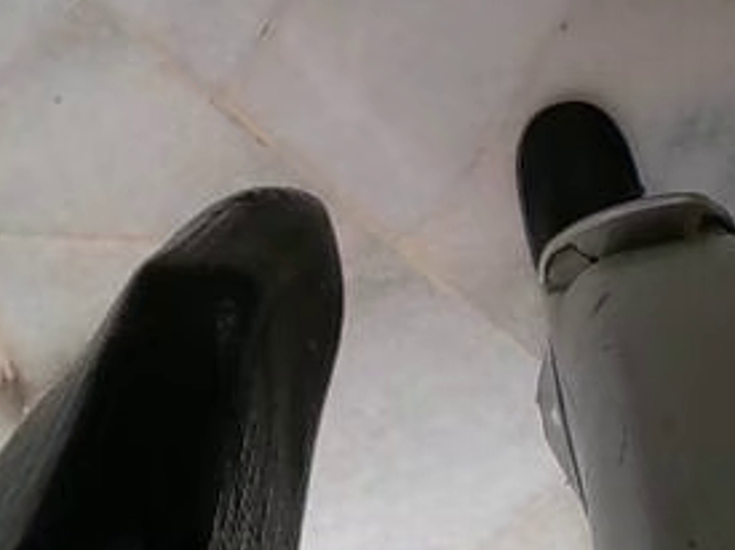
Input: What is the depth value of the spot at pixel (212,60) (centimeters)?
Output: Approximately 65.4 centimeters.
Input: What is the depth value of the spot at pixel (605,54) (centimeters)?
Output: Approximately 62.5 centimeters.
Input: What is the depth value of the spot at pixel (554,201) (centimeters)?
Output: Approximately 60.7 centimeters.
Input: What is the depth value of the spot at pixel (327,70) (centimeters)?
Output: Approximately 64.6 centimeters.
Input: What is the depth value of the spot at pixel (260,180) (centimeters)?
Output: Approximately 66.0 centimeters.
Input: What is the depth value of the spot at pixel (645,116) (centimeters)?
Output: Approximately 62.8 centimeters.
